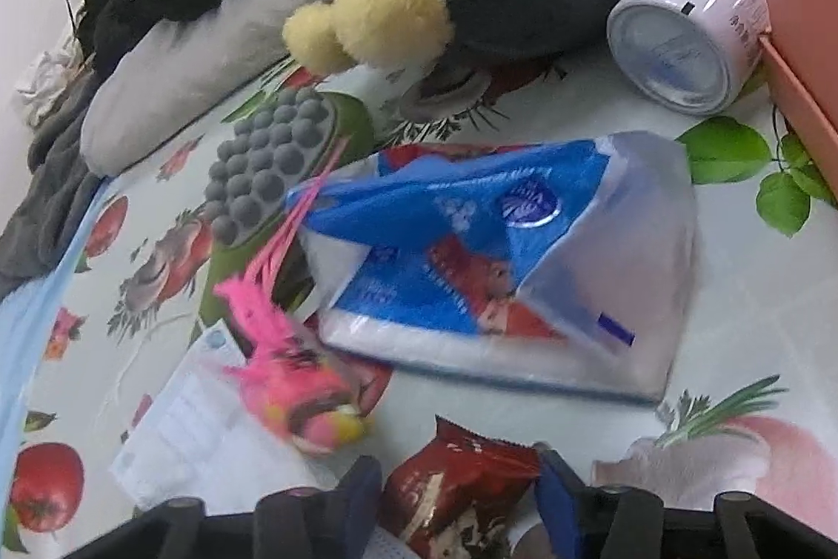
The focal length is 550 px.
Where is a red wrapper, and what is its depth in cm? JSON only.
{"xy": [454, 487], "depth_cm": 14.2}
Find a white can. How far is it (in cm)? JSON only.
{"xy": [684, 50], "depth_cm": 17.3}
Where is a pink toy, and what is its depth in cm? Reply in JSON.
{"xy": [298, 391], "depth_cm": 17.0}
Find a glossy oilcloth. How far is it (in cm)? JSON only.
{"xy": [780, 294], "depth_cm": 15.8}
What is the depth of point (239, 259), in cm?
25.4
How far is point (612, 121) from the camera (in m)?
0.223
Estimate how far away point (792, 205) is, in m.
0.168
